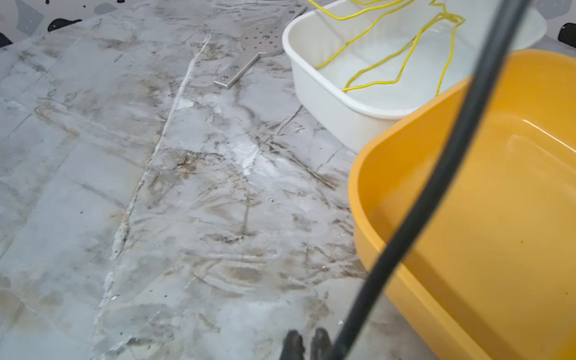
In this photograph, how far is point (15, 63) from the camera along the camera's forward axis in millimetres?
401

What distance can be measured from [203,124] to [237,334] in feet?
0.627

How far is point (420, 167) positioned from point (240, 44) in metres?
0.273

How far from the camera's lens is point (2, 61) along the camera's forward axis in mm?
405

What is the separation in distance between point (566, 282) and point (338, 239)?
0.157 m

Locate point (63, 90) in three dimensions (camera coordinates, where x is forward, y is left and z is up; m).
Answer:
(0.364, 0.251, 0.095)

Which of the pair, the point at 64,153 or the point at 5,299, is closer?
the point at 5,299

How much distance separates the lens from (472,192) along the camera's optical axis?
0.244m

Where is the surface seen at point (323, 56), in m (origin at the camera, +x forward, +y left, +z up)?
(0.344, -0.042, 0.131)

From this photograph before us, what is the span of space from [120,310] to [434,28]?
0.419 meters

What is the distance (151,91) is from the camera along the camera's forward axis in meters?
0.354

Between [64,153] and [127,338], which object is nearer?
[127,338]

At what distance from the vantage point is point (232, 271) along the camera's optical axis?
0.228m

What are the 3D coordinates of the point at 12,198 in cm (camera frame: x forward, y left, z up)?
(27.9, 23.1, -1.4)

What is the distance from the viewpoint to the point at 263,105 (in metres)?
0.330

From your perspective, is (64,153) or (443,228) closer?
(443,228)

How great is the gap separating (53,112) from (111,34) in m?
0.147

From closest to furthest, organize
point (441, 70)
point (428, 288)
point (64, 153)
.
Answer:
point (428, 288) < point (64, 153) < point (441, 70)

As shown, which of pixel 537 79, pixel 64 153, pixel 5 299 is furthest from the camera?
pixel 64 153

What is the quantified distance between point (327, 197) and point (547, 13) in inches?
15.92

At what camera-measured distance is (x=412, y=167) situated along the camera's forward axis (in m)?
0.250

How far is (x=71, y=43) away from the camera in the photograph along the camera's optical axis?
42.2 centimetres

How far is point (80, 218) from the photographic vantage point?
0.263m
